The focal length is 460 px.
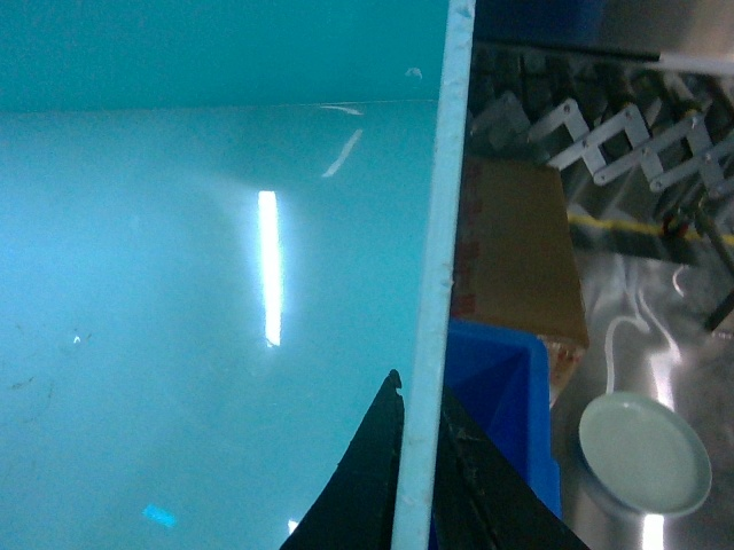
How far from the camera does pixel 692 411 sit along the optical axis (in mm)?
771

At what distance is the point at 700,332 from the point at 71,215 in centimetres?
104.2

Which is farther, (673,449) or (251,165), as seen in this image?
(673,449)

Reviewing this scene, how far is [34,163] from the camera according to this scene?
0.693 feet

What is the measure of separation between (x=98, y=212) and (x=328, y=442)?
13.8 cm

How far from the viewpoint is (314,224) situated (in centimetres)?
17.1

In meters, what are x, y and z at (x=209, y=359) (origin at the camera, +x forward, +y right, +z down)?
(0.167, -0.060, 0.027)

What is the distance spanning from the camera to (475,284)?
71.1 cm

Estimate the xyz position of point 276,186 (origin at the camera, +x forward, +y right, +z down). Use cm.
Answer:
(17.8, -3.8, -3.8)

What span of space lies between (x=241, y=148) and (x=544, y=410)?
0.31 metres

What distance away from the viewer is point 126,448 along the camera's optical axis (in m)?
0.16

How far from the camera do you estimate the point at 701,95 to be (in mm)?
942

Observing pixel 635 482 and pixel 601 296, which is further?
pixel 601 296

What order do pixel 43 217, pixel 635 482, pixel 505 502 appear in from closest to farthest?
pixel 505 502, pixel 43 217, pixel 635 482

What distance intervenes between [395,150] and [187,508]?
5.65 inches

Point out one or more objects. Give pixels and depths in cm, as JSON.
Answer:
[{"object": "little pale dish", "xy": [645, 455], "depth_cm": 71.1}]

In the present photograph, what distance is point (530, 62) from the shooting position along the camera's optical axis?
3.282ft

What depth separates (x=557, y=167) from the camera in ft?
3.24
